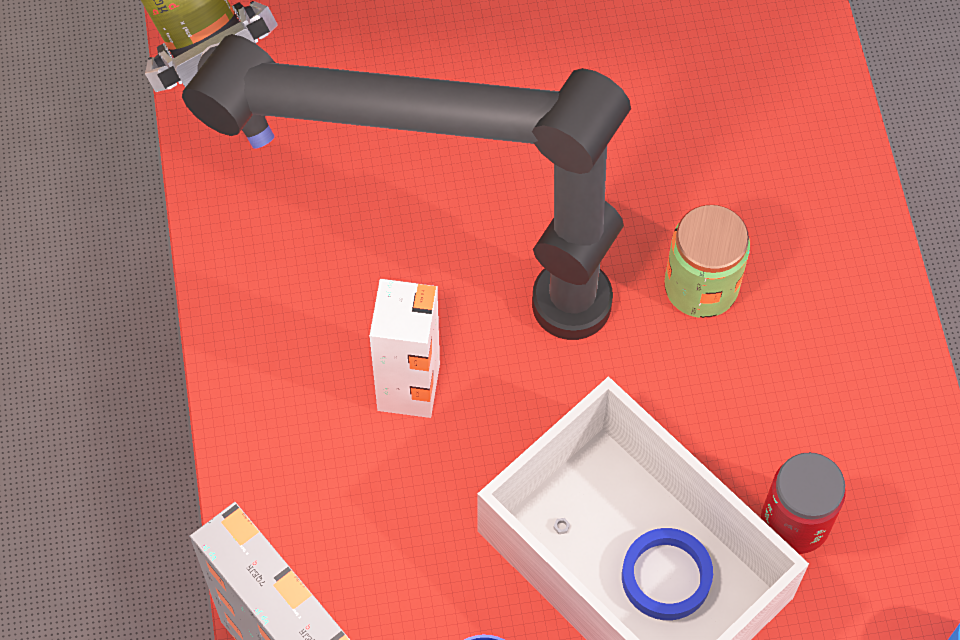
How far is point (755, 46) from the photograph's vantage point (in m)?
2.616

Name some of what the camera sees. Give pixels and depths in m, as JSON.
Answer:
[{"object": "jar", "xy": [707, 261], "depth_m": 2.339}]

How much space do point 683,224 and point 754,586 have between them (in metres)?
0.416

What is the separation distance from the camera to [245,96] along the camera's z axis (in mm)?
2136

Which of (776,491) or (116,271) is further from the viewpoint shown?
(116,271)

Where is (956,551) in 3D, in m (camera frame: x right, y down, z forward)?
(0.537, 0.261, 2.329)

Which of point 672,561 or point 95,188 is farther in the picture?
point 95,188

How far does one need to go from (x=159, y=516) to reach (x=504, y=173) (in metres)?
1.021

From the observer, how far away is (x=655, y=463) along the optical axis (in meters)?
2.327

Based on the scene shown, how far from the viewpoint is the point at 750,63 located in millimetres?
2605

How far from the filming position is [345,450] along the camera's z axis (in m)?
2.379

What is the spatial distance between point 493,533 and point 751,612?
30.3 centimetres

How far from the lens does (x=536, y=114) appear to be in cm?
206.7

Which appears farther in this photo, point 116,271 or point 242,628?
point 116,271

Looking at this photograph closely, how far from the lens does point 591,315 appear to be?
2.415 metres

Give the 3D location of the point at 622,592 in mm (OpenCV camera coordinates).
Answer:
(159, 304, 2304)

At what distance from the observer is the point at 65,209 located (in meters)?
3.490

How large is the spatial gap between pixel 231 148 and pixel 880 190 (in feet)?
2.618
